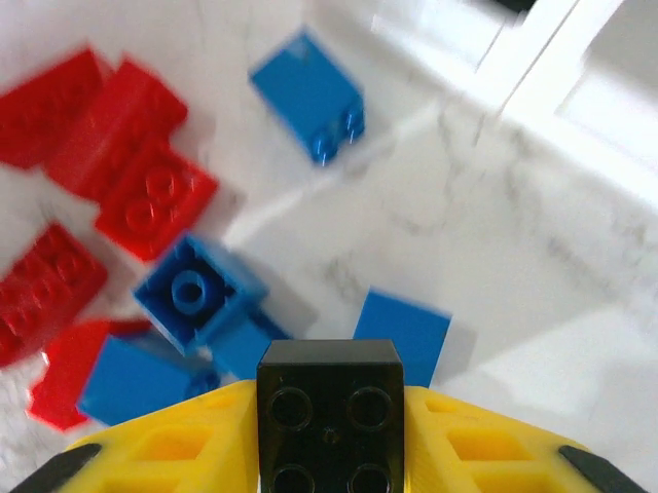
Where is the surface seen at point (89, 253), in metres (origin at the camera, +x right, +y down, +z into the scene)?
(-0.118, 0.002, 0.198)

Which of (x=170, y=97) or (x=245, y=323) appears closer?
(x=245, y=323)

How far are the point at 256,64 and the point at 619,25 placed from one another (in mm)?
166

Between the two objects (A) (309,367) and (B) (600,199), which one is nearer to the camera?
(A) (309,367)

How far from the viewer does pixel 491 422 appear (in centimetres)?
7.2

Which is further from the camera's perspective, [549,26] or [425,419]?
[549,26]

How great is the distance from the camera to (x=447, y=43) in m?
0.152

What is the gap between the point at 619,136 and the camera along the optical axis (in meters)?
0.140

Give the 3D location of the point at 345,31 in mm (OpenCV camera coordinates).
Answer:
(8, -106, 195)

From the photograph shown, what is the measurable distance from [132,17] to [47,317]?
0.157 m

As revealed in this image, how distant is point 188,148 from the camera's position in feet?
0.652

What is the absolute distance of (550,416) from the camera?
167 millimetres

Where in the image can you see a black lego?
(329, 411)

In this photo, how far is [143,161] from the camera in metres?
0.177

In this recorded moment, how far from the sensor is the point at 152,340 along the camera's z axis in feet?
0.577

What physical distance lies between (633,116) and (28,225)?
0.875 ft

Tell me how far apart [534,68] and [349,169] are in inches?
3.27

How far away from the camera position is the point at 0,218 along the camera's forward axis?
20.6cm
